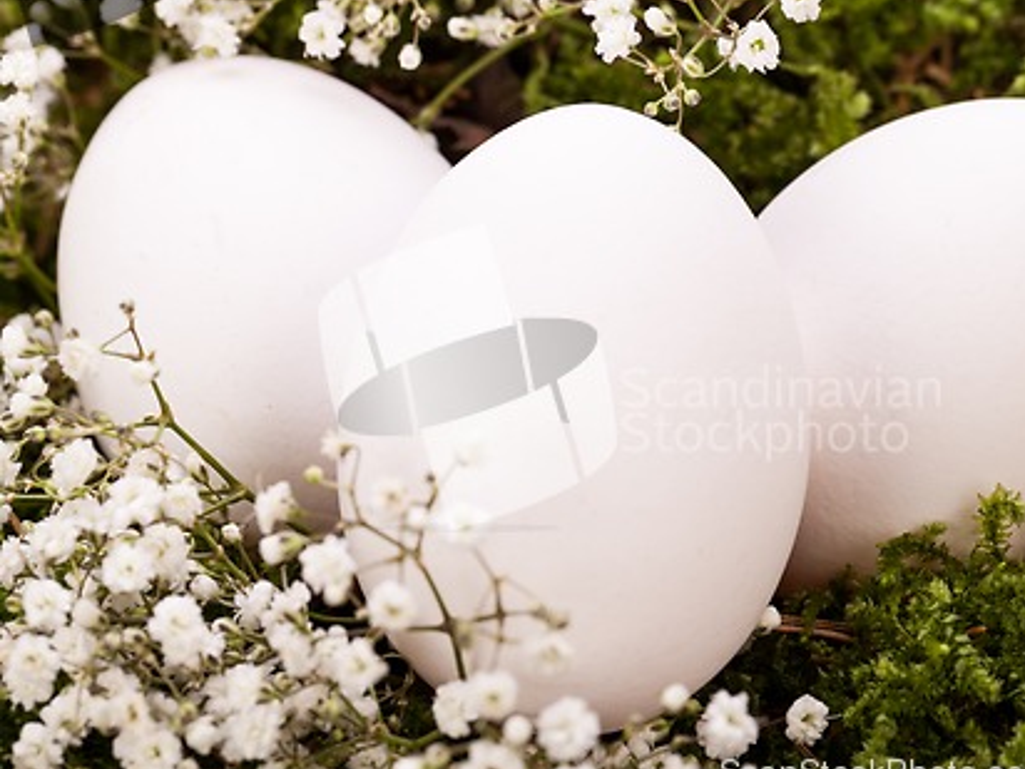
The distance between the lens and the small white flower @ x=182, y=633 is 0.219 m.
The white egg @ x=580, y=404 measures 0.044 m across.
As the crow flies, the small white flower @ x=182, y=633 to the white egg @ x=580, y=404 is 0.043 m.
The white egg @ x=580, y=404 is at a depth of 0.227 m.
